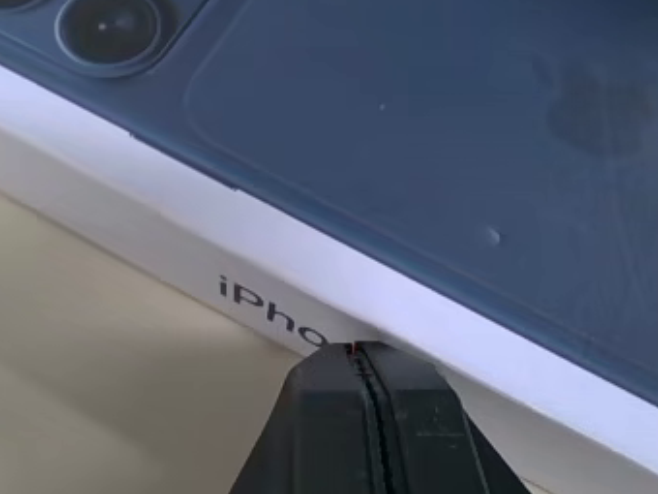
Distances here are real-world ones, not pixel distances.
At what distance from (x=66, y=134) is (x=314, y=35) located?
0.036 metres

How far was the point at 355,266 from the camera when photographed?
94mm

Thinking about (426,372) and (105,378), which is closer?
(426,372)

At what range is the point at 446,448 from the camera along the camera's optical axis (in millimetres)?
69

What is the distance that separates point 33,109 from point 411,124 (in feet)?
0.162

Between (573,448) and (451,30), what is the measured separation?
5.9 centimetres

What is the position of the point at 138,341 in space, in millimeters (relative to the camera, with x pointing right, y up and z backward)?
(-29, -14, -113)

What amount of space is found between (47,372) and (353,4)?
0.226 ft

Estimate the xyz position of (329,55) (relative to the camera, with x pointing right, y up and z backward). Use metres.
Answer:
(0.000, 0.026, -0.106)

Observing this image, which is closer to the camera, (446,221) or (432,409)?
(432,409)

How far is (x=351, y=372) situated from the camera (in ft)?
0.270

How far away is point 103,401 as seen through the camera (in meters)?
0.107

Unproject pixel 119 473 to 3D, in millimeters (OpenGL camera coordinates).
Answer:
(-29, -31, -102)

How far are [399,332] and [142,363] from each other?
42mm

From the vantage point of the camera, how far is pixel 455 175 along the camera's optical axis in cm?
10.1

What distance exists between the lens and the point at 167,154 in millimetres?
97

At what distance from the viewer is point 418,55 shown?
0.355ft

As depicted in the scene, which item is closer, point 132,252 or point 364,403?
point 364,403

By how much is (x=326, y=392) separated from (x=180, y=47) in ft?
0.176

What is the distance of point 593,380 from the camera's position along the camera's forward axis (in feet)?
0.298

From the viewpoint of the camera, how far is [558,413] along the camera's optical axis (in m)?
0.089
